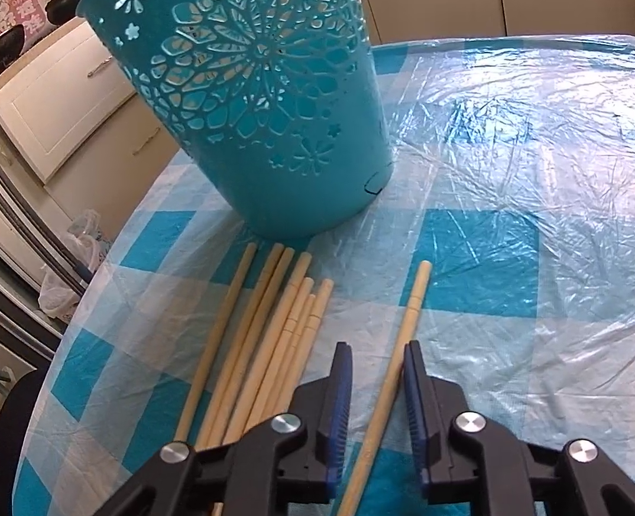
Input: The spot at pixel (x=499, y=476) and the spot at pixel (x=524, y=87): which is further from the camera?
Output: The spot at pixel (x=524, y=87)
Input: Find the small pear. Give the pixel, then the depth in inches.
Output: Not visible
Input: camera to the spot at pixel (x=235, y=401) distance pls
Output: 6 in
